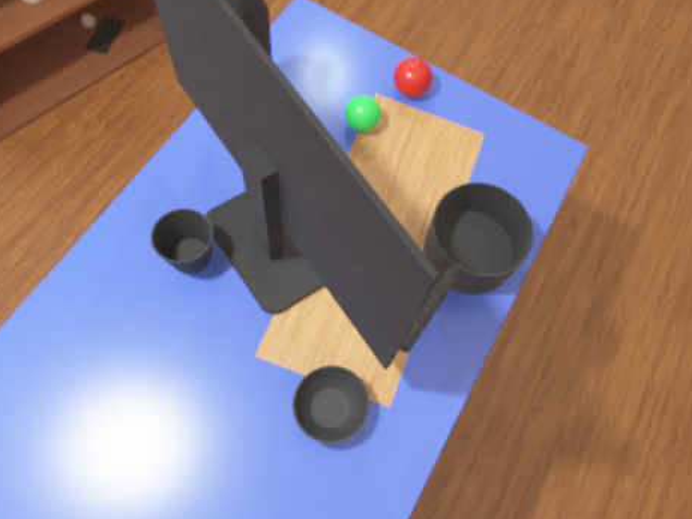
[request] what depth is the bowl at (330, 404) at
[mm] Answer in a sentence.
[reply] The depth of the bowl at (330, 404) is 955 millimeters.
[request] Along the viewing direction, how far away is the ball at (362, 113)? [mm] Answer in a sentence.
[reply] Relative to the camera, the ball at (362, 113) sits at a depth of 1099 millimeters.
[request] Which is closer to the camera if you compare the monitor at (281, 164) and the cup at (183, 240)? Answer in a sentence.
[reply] Comparing how far the monitor at (281, 164) and the cup at (183, 240) are from the camera, the nearer is the monitor.
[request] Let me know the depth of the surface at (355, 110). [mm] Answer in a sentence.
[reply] The surface at (355, 110) sits 1102 millimeters from the camera.
